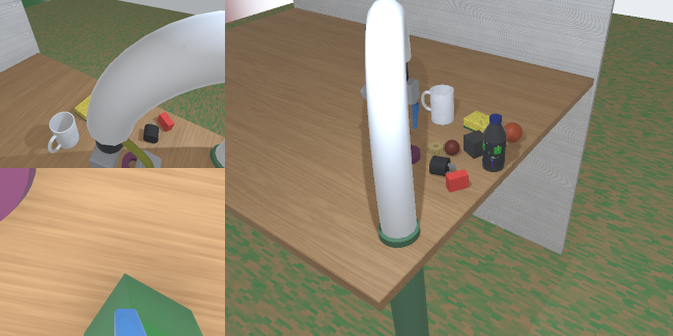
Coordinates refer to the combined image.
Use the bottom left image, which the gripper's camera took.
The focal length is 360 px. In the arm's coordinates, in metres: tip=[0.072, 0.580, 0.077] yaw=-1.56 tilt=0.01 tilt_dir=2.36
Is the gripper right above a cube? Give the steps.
Cube: at (162, 332)
Spot straight below the gripper: (50, 263)
Gap right in the picture ≈ 0.054 m
Gap up in the picture ≈ -0.015 m
Picture right, in the arm's axes = (cos(yaw), sin(yaw)) = (cos(-1.56), sin(-1.56)) = (0.011, -1.000)
Picture up, in the arm's axes = (-sin(yaw), cos(yaw)) = (1.000, 0.011)
Move = gap right × picture right + gap up × picture up = 0.054 × (0.011, -1.000) + (-0.015) × (1.000, 0.011) = (-0.014, -0.054) m
Goal = tip + move = (0.072, 0.580) + (-0.014, -0.054) = (0.058, 0.526) m
Distance to move = √((-0.014)² + (-0.054)²) = 0.056 m
Lined up (within 0.02 m)? 0.056 ≥ 0.02, so no
